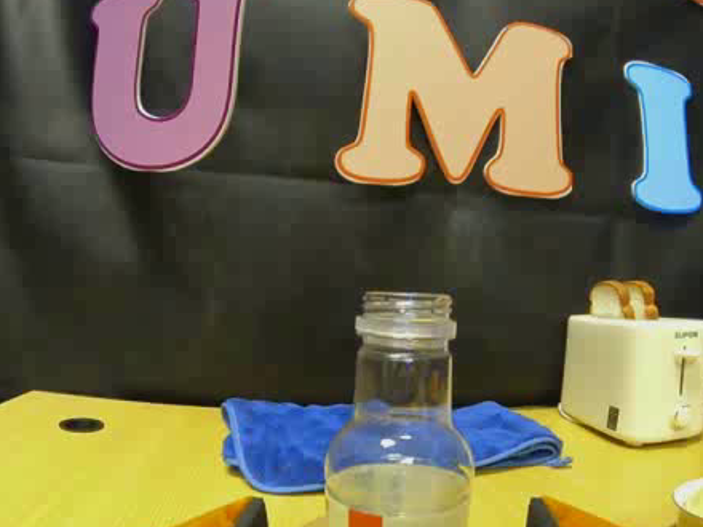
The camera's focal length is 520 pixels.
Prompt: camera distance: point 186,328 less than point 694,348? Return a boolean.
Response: False

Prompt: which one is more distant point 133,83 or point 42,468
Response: Point 133,83

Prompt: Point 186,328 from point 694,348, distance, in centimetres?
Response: About 60.0 centimetres

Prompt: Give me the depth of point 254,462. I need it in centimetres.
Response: About 38.2 centimetres

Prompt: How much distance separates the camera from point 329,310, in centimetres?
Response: About 62.7 centimetres

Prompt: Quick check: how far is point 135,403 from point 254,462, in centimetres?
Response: About 31.4 centimetres

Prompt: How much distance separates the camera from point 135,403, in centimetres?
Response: About 61.4 centimetres

